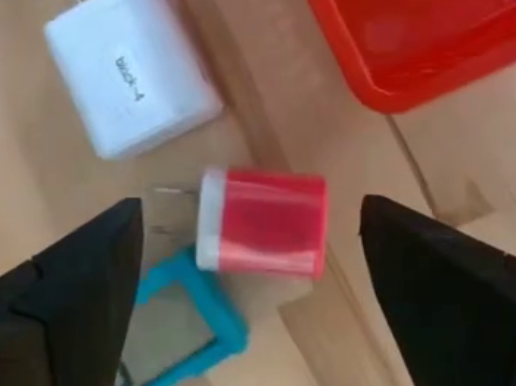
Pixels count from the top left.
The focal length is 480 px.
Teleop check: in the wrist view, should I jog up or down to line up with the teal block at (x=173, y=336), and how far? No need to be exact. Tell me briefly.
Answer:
Should be 5 cm down.
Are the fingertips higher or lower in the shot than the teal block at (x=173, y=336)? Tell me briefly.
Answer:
The fingertips are higher in the shot.
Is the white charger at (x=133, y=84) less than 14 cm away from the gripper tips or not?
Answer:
yes
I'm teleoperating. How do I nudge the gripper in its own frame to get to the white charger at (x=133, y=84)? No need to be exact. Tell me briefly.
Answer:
Shift 3 cm left, 2 cm up and 4 cm forward.
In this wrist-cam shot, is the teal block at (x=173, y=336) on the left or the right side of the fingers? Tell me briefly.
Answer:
left
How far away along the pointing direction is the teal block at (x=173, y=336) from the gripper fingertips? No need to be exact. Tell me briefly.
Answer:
2 cm or so.
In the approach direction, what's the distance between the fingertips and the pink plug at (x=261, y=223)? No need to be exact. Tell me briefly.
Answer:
2 cm forward.
